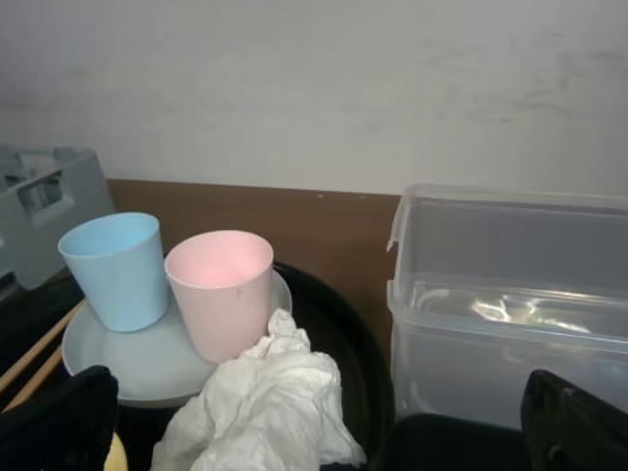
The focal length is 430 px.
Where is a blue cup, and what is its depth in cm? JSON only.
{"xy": [124, 259], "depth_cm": 32.1}
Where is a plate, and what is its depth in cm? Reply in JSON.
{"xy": [158, 368], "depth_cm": 33.1}
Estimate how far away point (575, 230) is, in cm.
35.7
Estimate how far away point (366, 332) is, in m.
0.332
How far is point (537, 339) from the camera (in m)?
0.210
